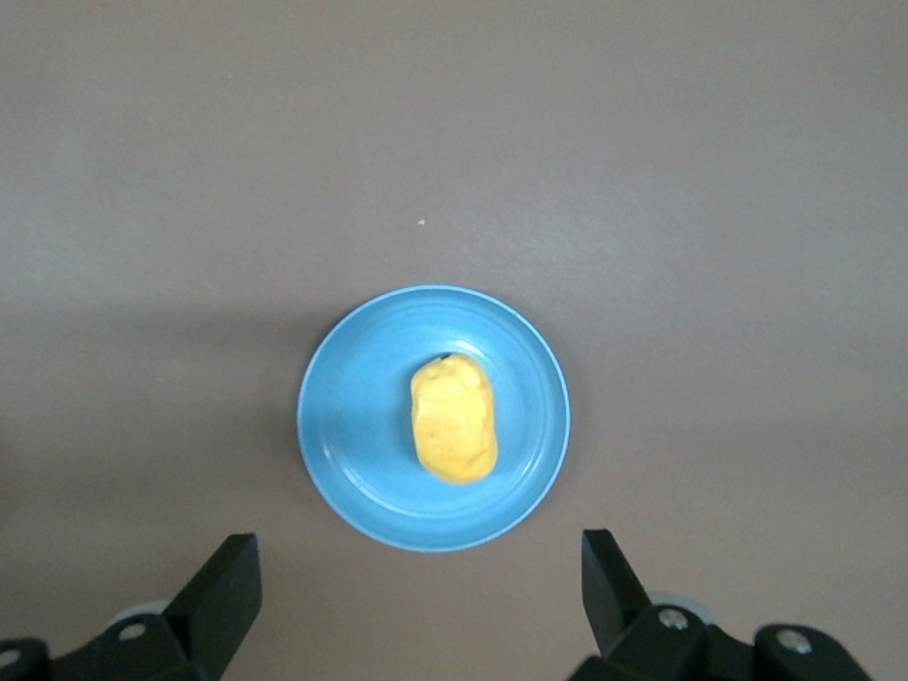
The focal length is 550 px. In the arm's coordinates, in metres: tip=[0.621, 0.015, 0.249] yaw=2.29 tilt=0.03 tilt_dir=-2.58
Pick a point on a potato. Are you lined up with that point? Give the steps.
Potato: at (454, 417)
Spot straight below the gripper: (436, 406)
Offset right in the picture ≈ 0.012 m
Offset up in the picture ≈ -0.008 m
Picture right, in the arm's axes = (cos(yaw), sin(yaw)) = (cos(2.29), sin(2.29)) = (-0.659, 0.752)
Picture up, in the arm's axes = (-sin(yaw), cos(yaw)) = (-0.752, -0.659)
Move = offset right × picture right + offset up × picture up = 0.012 × (-0.659, 0.752) + (-0.008) × (-0.752, -0.659) = (-0.002, 0.014) m
Goal = tip + move = (0.621, 0.015) + (-0.002, 0.014) = (0.619, 0.029) m
Length of the move = √((-0.002)² + 0.014²) = 0.014 m
Lined up (within 0.02 m)? 0.014 < 0.02, so yes
